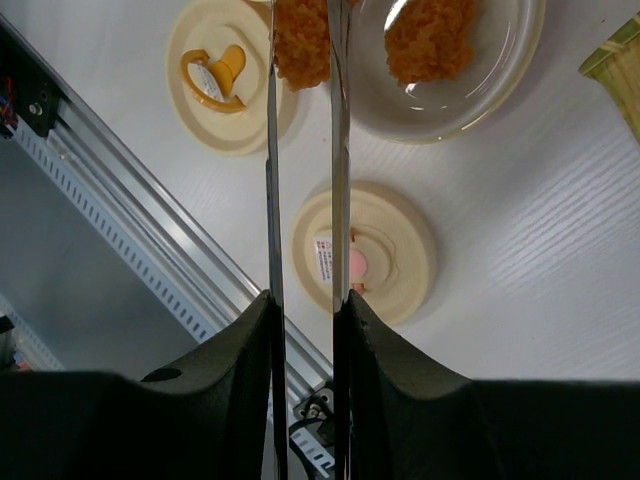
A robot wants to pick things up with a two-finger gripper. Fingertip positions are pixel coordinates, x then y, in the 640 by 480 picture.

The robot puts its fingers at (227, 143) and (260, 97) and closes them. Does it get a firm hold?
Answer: No

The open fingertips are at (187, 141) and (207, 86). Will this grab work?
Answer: No

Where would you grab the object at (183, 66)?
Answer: [[208, 111], [220, 60]]

